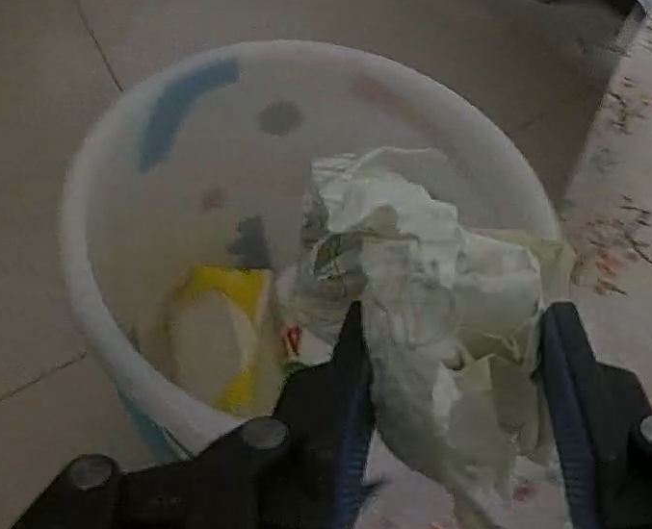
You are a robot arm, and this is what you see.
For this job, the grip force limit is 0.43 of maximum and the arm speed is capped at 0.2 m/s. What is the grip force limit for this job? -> The grip force limit is 0.43 of maximum.
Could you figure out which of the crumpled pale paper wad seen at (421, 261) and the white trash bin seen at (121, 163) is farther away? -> white trash bin
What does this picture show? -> A black two-jawed gripper holds a crumpled pale wad over a round white bin with colored patches, which has a yellow and white item inside, on a tiled floor.
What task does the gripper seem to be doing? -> It seems to be putting crumpled waste into a trash bin.
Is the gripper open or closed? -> Partly open, around the crumpled wad
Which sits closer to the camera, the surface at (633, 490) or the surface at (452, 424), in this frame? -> surface at (633, 490)
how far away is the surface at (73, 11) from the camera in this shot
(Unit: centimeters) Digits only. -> 65.9
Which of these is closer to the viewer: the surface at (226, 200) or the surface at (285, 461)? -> surface at (285, 461)
